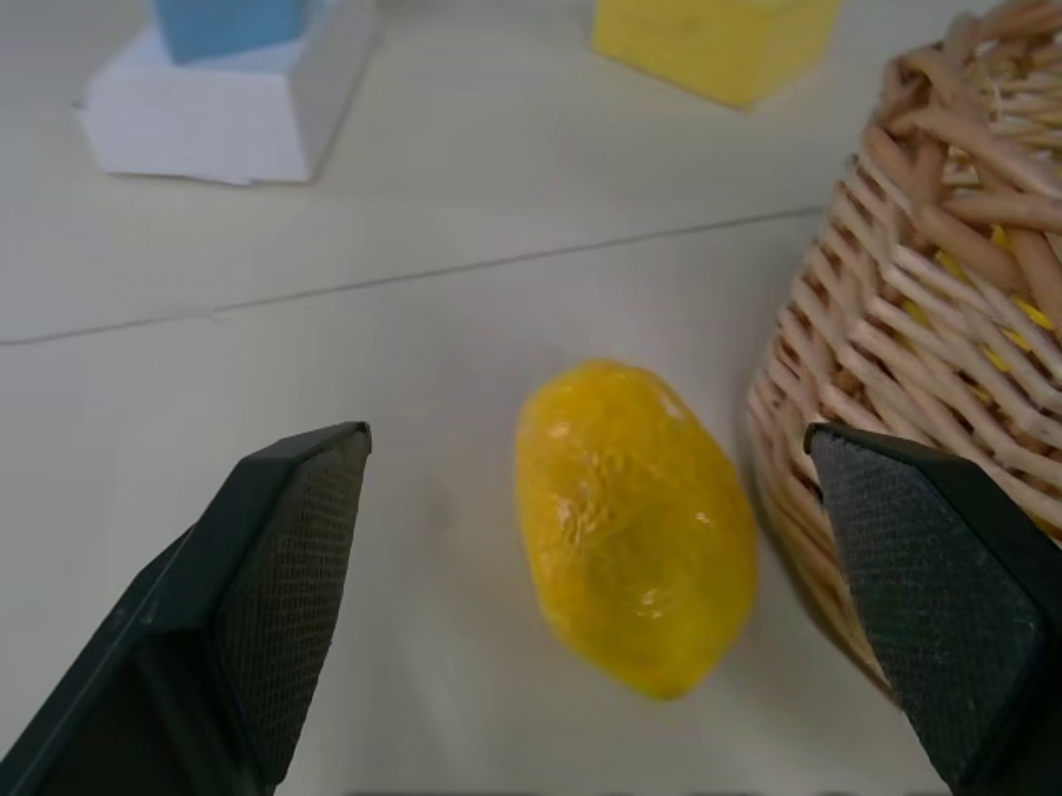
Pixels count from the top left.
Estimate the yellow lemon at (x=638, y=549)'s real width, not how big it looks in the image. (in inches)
1.9in
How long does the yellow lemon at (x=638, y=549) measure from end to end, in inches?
2.8in
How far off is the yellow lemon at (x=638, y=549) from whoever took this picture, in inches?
4.9in
